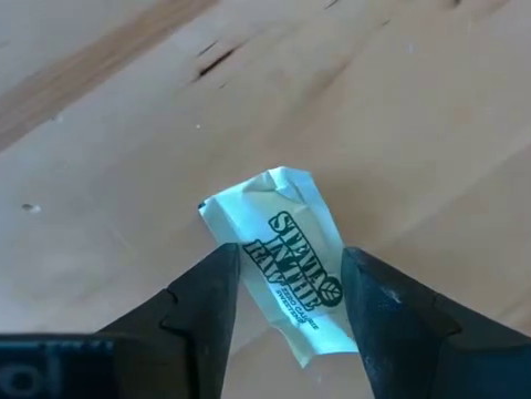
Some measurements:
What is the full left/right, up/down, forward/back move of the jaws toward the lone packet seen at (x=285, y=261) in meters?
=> left by 0.003 meters / up by 0.004 meters / back by 0.005 meters
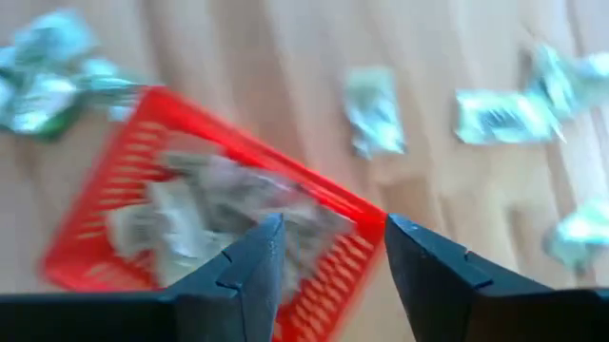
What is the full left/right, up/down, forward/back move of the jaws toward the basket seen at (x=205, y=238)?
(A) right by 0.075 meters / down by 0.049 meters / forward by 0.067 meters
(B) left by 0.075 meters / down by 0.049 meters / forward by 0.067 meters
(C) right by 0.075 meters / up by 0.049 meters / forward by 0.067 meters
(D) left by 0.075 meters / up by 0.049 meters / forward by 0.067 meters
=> B
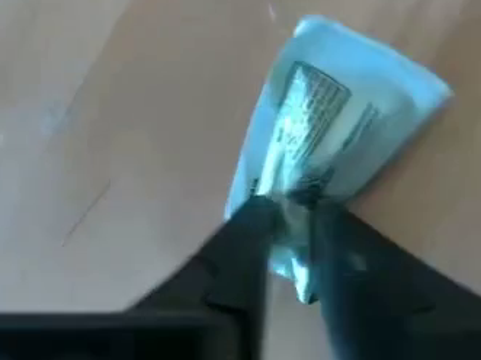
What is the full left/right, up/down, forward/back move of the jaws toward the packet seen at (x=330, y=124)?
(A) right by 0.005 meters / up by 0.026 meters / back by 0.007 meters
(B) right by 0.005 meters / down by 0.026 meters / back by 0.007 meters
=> A
